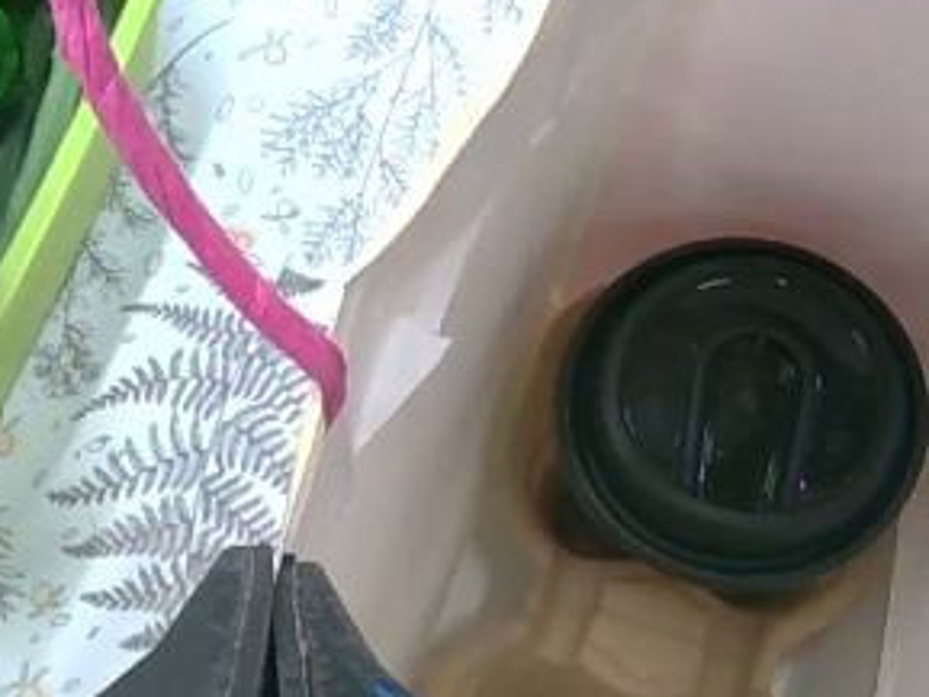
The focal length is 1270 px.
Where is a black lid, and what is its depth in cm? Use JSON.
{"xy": [744, 390], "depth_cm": 29.7}
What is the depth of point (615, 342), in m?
0.300
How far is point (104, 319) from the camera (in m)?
0.447
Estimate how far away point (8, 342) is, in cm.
38.6
